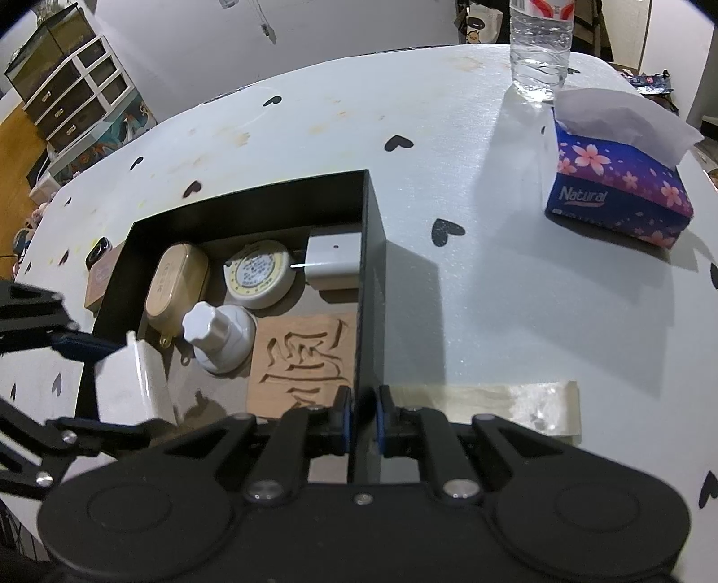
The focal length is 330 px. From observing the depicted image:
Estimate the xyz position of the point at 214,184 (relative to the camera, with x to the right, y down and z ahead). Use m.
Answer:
(-0.168, -0.140, 0.324)

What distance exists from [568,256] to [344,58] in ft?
1.435

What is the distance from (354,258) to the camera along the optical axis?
0.670 ft

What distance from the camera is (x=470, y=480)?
5.5cm

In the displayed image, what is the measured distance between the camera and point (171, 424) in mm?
160

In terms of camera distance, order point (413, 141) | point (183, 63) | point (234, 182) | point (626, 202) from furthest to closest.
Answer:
point (183, 63)
point (234, 182)
point (413, 141)
point (626, 202)

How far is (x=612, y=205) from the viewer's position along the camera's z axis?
17.9cm

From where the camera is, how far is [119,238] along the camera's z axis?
336 mm

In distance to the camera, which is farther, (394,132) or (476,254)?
(394,132)

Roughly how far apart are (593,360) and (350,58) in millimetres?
501

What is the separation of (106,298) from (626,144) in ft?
1.309

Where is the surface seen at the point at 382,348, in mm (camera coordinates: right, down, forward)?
(9, 21, 194)

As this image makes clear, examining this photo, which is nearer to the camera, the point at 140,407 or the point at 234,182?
the point at 140,407

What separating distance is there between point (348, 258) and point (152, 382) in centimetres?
14.0

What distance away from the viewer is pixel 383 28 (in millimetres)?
759

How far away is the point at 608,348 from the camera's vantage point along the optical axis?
17.5 centimetres

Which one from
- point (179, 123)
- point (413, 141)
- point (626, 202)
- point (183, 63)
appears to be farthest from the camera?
point (183, 63)

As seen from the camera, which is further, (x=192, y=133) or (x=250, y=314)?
(x=192, y=133)

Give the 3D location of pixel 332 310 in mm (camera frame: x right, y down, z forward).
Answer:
(-23, -1, 224)

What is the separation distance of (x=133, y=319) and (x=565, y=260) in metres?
0.331

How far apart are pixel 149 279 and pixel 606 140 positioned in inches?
14.75

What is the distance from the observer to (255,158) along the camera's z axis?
1.070 feet

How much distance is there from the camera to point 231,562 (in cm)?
3.4
